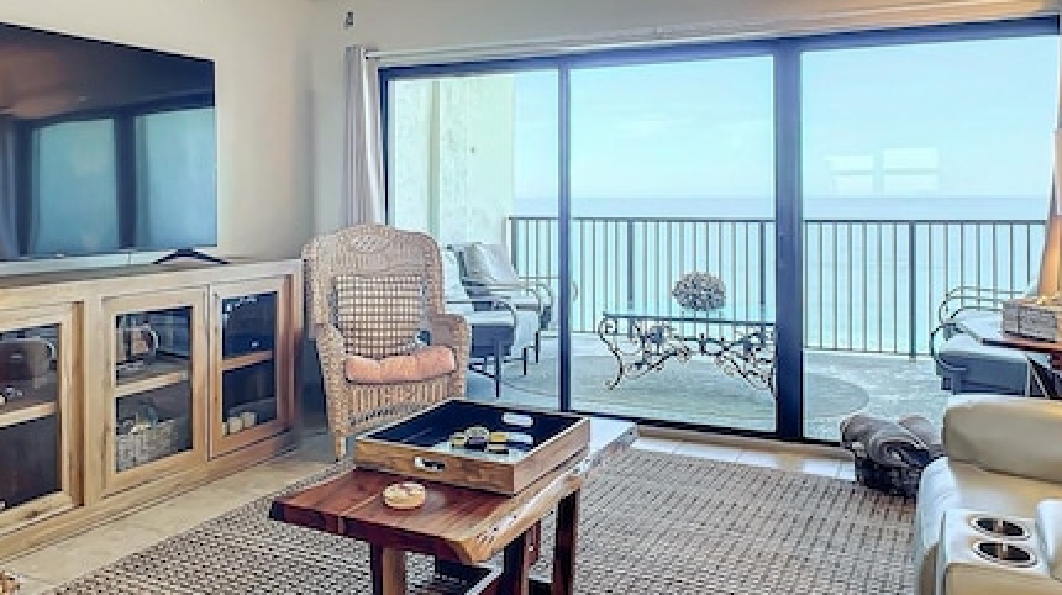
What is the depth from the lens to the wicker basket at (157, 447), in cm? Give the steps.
Opposite edges: (115, 452), (191, 428)
Real size across the line of sight ≈ 33.0 cm
Size in pixels = √((191 - 115)² + (452 - 428)²) = 80 px
Focal length ≈ 810 px
Distance = focal length · real size / size in pixels = 810 · 33.0 / 80 = 334.1 cm
